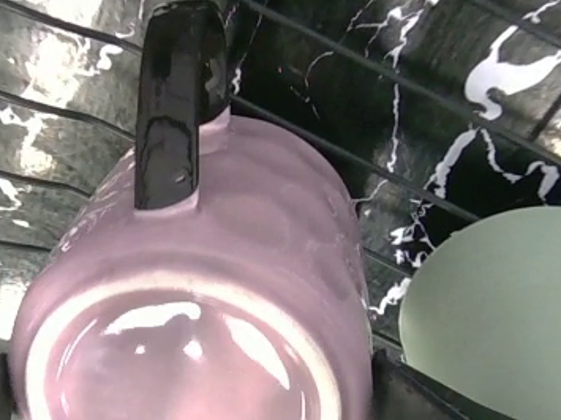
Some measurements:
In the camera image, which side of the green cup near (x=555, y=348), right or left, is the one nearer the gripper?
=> left
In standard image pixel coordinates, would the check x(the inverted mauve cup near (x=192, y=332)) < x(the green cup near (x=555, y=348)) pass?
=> yes
